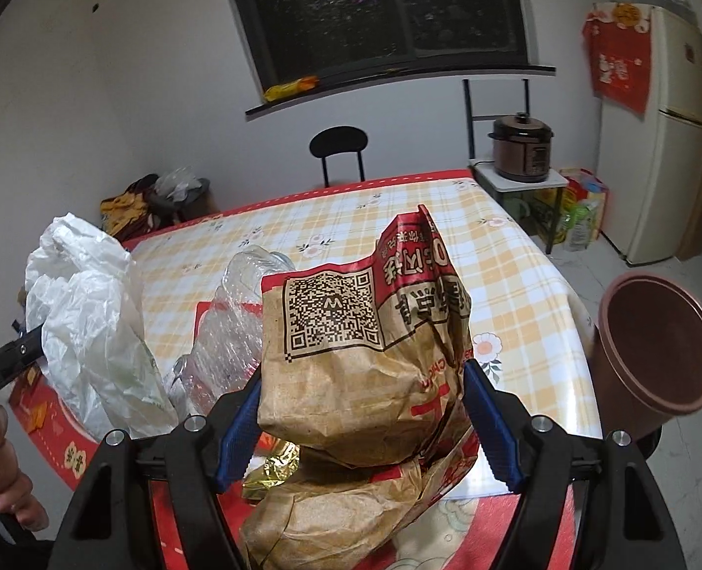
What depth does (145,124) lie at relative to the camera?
1199 millimetres

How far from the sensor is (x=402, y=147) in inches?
54.21

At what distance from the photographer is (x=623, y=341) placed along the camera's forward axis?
1.258 feet

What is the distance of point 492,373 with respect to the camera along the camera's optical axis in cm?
27.5

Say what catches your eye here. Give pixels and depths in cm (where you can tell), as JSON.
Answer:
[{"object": "brown paper takeaway bag", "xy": [364, 350], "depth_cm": 9.4}, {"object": "clear crumpled bottle", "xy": [235, 320]}, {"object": "black chair", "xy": [339, 148], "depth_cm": 111.8}, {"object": "brown round bin", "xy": [659, 345]}]

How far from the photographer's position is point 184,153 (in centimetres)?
134.7

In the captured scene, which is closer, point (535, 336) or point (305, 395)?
point (305, 395)

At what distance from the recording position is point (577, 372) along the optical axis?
0.217m

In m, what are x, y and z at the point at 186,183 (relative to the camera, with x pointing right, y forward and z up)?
(-0.787, 1.234, 0.480)

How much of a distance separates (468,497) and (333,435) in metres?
0.206

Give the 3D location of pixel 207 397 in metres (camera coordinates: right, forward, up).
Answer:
(-0.139, 0.256, -0.108)

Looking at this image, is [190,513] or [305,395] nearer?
[190,513]

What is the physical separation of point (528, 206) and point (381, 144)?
0.837 metres

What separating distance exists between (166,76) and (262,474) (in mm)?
1705

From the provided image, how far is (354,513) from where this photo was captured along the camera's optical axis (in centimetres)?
8.9

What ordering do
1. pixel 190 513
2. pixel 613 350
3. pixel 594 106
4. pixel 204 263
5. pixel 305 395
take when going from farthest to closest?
pixel 594 106 → pixel 204 263 → pixel 613 350 → pixel 305 395 → pixel 190 513

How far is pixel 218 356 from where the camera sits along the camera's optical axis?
0.848ft
